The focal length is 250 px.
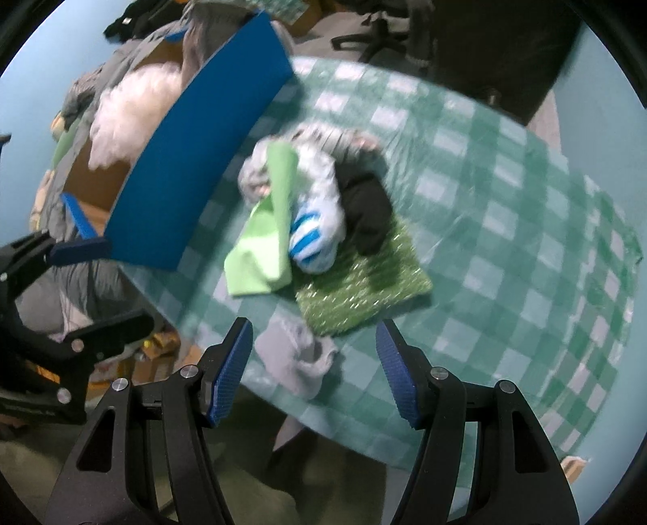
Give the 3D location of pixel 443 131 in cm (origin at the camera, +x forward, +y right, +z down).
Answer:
(20.9, 13.5, -13.8)

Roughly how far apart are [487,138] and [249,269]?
0.936 feet

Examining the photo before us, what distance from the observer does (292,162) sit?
0.503ft

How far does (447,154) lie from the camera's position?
0.674ft

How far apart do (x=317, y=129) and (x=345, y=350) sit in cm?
19.3

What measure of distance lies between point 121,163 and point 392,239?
426 millimetres

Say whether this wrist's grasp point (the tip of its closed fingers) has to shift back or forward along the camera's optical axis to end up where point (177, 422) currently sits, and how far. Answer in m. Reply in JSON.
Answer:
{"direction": "back", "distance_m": 0.077}

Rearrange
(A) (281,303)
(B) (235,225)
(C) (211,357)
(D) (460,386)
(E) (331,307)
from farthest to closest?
(B) (235,225), (A) (281,303), (E) (331,307), (C) (211,357), (D) (460,386)

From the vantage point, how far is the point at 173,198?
0.707 ft

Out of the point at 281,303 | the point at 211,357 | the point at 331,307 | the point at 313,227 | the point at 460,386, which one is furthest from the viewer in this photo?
the point at 281,303

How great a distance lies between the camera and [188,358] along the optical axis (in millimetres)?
1044

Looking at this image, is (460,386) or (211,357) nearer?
(460,386)

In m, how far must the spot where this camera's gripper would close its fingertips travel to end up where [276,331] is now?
0.065

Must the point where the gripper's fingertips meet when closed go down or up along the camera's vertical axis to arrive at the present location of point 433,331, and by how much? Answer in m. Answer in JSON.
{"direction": "down", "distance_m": 0.022}

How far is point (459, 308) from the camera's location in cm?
18.6

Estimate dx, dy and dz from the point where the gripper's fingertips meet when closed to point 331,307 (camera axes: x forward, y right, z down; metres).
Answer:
(0.066, 0.012, 0.000)

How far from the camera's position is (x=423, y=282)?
183mm

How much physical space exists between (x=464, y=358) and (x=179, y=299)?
11.82 inches

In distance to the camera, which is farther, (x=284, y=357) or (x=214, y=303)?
(x=214, y=303)

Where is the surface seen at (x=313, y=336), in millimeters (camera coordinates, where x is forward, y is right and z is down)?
(190, -1, 58)

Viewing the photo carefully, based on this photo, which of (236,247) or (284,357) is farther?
(236,247)

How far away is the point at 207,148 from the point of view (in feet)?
0.731

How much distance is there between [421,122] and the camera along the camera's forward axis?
0.708 ft

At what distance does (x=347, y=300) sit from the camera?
0.194 m

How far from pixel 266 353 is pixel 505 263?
22.5cm

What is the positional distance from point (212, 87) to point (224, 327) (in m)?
0.242

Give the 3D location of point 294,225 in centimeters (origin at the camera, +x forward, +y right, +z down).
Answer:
(17.1, -1.3, -2.6)
